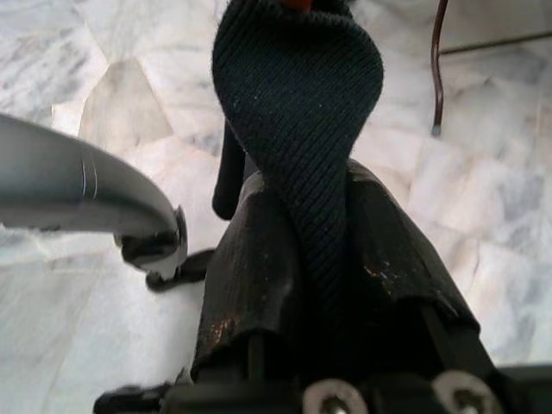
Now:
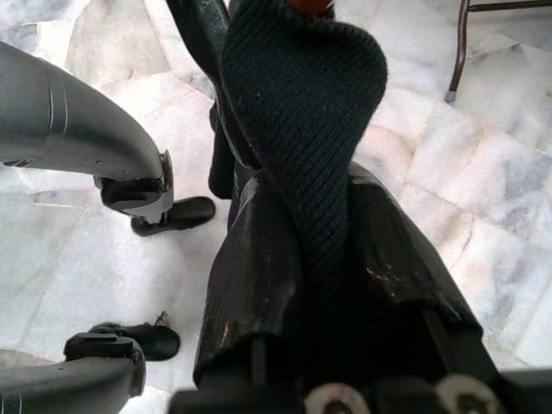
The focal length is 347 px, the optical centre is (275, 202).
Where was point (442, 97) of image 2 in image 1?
[428, 131]
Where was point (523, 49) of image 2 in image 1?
[495, 83]
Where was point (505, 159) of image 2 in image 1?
[499, 182]
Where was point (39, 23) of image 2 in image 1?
[53, 106]
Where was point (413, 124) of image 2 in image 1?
[405, 159]
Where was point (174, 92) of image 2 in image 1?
[178, 153]
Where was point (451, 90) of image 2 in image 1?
[436, 124]
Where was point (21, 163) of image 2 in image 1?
[55, 227]
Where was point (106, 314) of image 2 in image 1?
[126, 376]
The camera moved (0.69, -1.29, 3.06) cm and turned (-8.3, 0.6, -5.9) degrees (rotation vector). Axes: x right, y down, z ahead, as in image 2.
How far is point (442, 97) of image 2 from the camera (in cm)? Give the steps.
Match in image 1: (428, 131)
Lens distortion: small
Without the rotation = (428, 131) rotated by (8.3, -0.6, 5.9) degrees = (439, 94)
Shift in x = 439 - 442 = -3 px, too small to triangulate
Depth by eye ≈ 93.7 cm
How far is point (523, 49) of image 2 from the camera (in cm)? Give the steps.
Match in image 1: (495, 83)
Lens distortion: small
Without the rotation = (495, 83) rotated by (8.3, -0.6, 5.9) degrees = (517, 50)
Shift in x = 517 - 523 = -6 px, too small to triangulate
Depth by eye ≈ 99.6 cm
